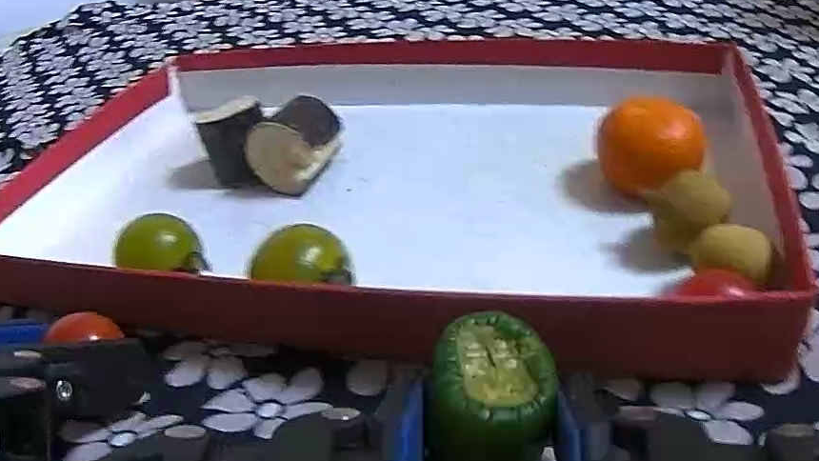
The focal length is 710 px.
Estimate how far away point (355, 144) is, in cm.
34.2
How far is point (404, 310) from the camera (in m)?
0.19
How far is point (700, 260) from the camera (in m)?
0.21
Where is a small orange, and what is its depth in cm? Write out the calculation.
Pixel: (649, 137)
Opposite edges: (599, 164), (697, 117)
Span in the image = sqrt((697 - 599)**2 + (164 - 117)**2) = 109 px
True span ~ 4.3 cm
Distance = focal length * true span / span in the image = 710 * 4.3 / 109 = 28.0 cm
